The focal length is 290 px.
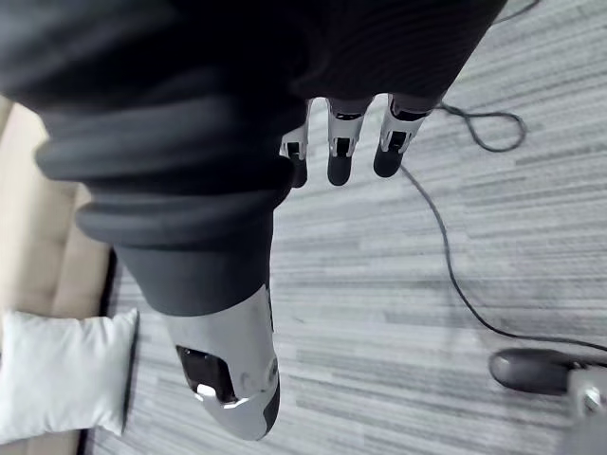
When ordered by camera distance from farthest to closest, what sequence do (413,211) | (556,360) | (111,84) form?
(413,211) > (556,360) > (111,84)

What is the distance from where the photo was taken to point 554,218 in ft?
1.711

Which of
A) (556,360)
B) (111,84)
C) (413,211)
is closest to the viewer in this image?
(111,84)

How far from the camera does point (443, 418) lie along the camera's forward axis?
0.542 meters

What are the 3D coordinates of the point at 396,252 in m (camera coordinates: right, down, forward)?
(0.229, 0.032, 0.649)

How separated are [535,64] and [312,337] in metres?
0.771

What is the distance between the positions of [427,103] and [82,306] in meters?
1.475

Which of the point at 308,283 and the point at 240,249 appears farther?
the point at 308,283

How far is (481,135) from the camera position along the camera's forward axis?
2.005ft

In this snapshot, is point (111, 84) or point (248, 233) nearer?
point (111, 84)

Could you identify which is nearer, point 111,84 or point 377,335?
point 111,84

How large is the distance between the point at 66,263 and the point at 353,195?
1.189 meters

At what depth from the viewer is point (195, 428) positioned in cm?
83.9

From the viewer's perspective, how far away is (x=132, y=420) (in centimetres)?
97.8

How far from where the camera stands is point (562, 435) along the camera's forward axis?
17.97 inches

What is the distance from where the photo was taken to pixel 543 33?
589 millimetres

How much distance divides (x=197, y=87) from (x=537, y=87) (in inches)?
31.10

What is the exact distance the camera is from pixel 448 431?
53.4 cm

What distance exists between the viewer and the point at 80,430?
3.576ft

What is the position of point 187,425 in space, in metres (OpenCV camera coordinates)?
(-0.326, 0.561, 0.857)

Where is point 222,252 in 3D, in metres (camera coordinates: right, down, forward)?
(-0.015, 0.003, 0.059)

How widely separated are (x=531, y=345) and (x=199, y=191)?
0.661 m

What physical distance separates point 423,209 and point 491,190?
131 millimetres
